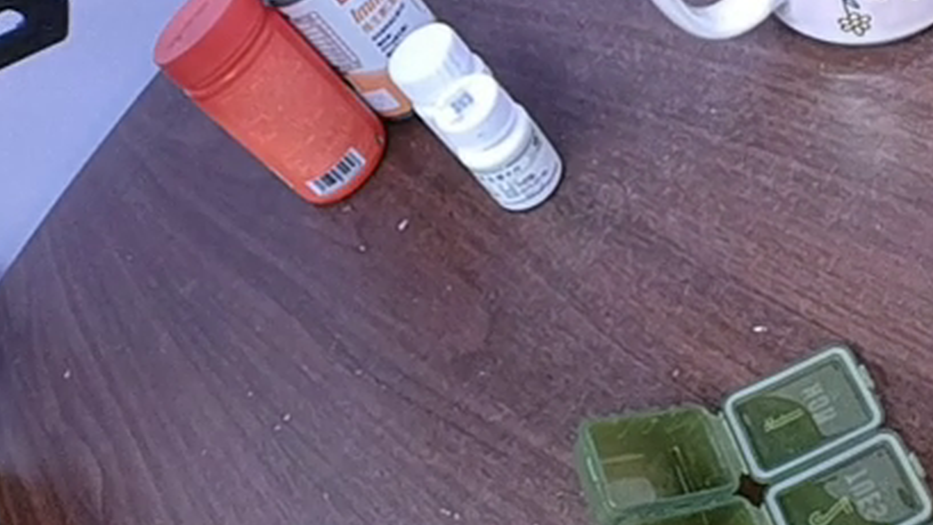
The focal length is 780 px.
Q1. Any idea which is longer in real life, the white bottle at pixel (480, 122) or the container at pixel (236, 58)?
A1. The container

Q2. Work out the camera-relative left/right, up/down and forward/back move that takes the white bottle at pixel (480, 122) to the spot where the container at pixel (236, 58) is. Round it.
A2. Left 4 inches / up 1 inch / forward 1 inch

